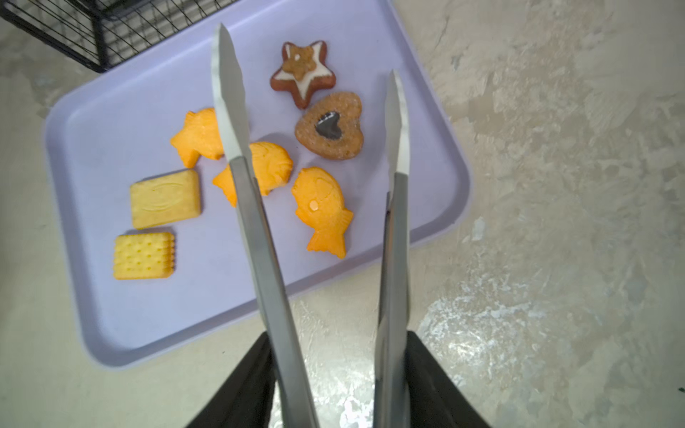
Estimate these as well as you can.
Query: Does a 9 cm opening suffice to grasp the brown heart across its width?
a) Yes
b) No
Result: a
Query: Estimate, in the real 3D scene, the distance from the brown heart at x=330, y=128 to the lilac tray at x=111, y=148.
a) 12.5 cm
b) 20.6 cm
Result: b
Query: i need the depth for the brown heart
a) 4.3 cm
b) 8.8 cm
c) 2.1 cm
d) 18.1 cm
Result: d
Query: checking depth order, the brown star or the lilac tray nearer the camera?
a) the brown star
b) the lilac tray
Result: a
